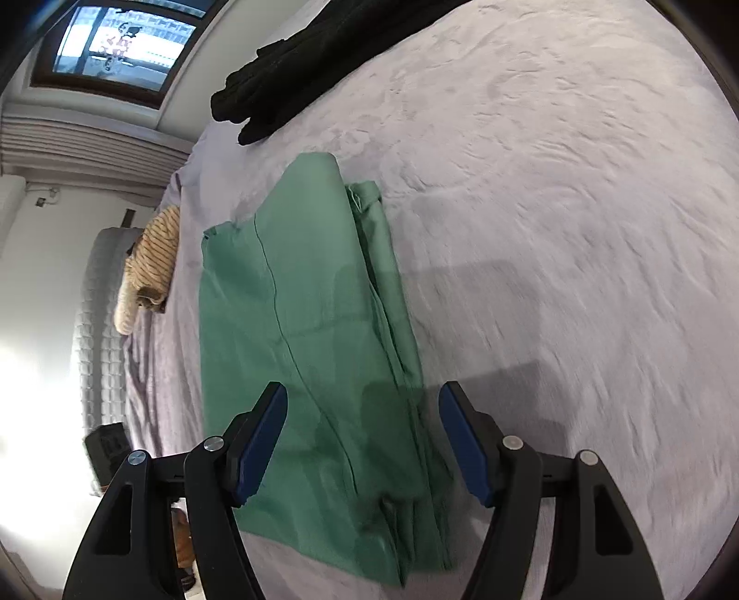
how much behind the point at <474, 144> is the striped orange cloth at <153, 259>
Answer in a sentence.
From the camera, the striped orange cloth at <153, 259> is more distant than the point at <474, 144> by 24.2 inches.
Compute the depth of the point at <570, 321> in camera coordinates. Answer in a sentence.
In camera coordinates, the point at <570, 321> has a depth of 3.9 inches.
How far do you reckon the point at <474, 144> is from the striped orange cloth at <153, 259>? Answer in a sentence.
From the point at <474, 144> to the striped orange cloth at <153, 259> it is 39.0 inches.
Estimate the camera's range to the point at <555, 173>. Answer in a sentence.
The distance from the camera to the point at <555, 173> is 4.0 inches.
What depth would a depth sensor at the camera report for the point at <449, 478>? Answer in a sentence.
The estimated depth of the point at <449, 478> from the camera is 5.0 inches.
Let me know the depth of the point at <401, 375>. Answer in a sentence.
Along the camera's viewing axis, the point at <401, 375> is 5.7 inches out.
